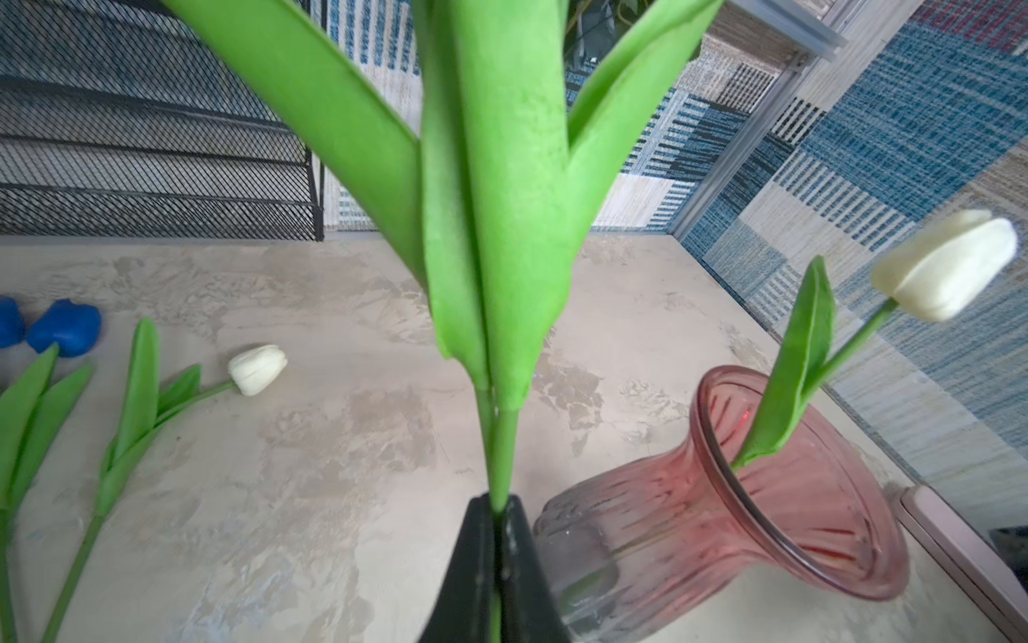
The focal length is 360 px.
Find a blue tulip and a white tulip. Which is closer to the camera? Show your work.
Blue tulip: pixel (73, 336), depth: about 27.7 cm
White tulip: pixel (255, 367), depth: about 31.5 cm
Comparison: 27.7 < 31.5
Closer to the camera: blue tulip
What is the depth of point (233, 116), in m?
0.368
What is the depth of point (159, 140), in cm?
35.6
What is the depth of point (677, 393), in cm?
49.9
